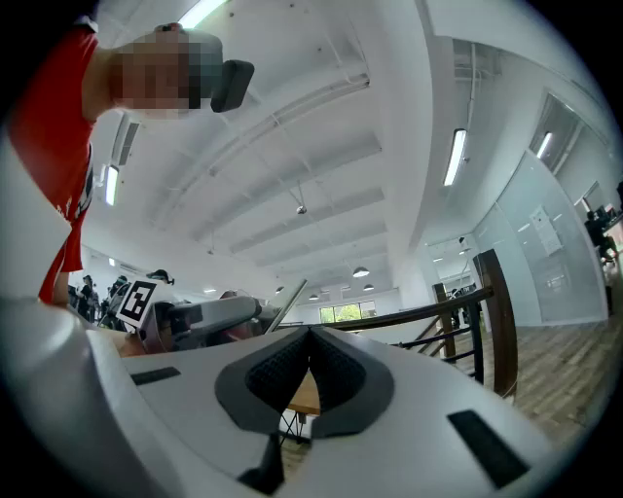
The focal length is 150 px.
depth at the spot at column 229, row 191 ... 2.9 m
the spot at column 414, row 260 to the spot at column 243, row 302 straight line ... 4.2 m
d_depth(the spot at column 252, row 268, the spot at column 234, row 198) ... 2.8 m
closer: the spot at column 414, row 260 or the spot at column 277, row 169 ... the spot at column 277, row 169
nearest pick (the spot at column 220, row 173, the spot at column 243, row 302) ... the spot at column 243, row 302
